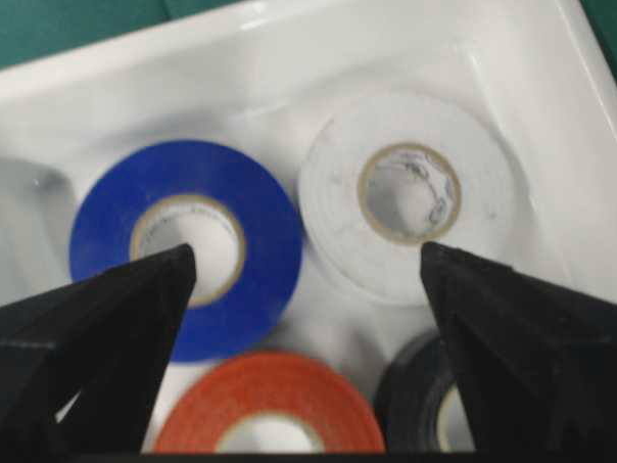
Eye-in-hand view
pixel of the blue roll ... <258, 243>
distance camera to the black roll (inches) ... 8.7
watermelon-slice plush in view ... no
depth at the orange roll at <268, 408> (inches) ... 8.1
